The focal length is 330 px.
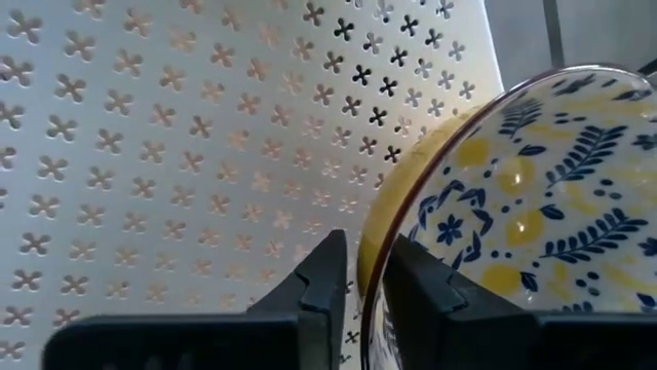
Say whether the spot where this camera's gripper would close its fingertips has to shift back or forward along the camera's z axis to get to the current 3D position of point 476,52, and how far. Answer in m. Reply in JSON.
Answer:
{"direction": "forward", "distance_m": 0.022}

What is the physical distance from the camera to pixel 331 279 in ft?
0.232

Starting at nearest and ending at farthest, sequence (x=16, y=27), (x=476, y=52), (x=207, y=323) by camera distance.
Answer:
(x=207, y=323)
(x=16, y=27)
(x=476, y=52)

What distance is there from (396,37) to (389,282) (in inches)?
3.27

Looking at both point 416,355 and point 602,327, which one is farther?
point 416,355

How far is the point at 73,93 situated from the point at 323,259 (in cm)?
9.3

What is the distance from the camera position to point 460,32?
0.126 metres

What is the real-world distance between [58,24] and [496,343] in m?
0.134

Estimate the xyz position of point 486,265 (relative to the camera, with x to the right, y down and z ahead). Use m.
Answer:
(0.067, 0.036, 0.148)

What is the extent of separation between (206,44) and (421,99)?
7.7 cm

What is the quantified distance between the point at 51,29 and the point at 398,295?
0.124 metres

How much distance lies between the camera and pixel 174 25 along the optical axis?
10.3cm

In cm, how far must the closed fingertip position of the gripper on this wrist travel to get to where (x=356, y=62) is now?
6.1

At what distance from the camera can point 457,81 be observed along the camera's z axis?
13.0cm

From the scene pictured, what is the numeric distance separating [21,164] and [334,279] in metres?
0.104

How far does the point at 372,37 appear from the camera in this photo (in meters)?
0.113

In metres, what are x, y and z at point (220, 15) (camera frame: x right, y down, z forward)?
(-0.037, -0.054, 0.105)

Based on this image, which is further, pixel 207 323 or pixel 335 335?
pixel 335 335

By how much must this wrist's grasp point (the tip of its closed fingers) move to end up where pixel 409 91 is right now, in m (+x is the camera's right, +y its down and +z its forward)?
(0.017, -0.053, 0.013)

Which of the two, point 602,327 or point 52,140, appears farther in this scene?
point 52,140

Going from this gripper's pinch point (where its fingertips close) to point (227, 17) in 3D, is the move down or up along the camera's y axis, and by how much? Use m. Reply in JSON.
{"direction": "up", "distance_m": 0.072}

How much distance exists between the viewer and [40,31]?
95 millimetres

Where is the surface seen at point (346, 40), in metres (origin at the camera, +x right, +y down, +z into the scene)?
(0.004, -0.048, 0.111)

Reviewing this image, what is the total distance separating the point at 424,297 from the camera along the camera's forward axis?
0.221 ft

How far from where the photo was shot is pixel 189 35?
10.5cm

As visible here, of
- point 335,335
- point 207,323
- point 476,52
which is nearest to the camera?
point 207,323

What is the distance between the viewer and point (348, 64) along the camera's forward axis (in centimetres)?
11.3
